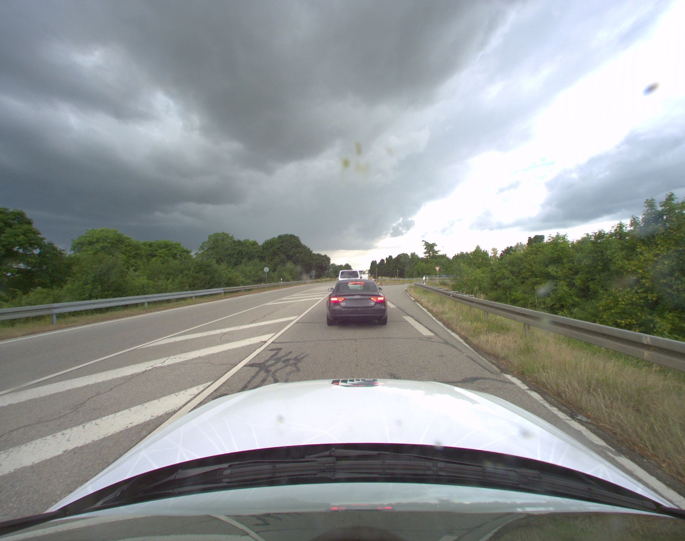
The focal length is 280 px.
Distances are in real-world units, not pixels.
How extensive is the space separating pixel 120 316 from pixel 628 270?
75.6 feet

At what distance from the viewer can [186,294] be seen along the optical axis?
53.9 feet

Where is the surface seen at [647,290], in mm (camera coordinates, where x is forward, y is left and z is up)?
(12925, -14475, -951)

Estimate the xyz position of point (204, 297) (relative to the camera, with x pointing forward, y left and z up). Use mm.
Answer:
(21694, 10539, -2029)

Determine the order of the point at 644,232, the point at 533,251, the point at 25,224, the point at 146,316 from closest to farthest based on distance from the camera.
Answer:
the point at 146,316
the point at 644,232
the point at 533,251
the point at 25,224

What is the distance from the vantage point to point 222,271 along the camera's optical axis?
25.2 metres

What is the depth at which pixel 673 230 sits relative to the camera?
479 inches

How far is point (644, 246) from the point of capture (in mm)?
13785

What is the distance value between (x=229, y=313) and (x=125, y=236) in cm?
4081

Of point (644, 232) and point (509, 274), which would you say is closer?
point (644, 232)

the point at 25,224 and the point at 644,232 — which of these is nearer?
the point at 644,232

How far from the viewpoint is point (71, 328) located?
889 cm

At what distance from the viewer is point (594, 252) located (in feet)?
54.7

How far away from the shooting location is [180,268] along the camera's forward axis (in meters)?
20.3

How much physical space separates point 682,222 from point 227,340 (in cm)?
1861

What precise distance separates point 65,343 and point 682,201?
24.1 m

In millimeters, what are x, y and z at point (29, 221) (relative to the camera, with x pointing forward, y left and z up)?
(29669, 31898, 4938)

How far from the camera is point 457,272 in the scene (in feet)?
109

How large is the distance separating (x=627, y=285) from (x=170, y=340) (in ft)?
66.9

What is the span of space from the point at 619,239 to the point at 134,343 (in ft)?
78.8

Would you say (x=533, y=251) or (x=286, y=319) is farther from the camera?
(x=533, y=251)

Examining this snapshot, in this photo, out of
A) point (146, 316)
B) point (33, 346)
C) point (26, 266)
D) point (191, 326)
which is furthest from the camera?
point (26, 266)

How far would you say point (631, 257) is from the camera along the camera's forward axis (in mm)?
13509
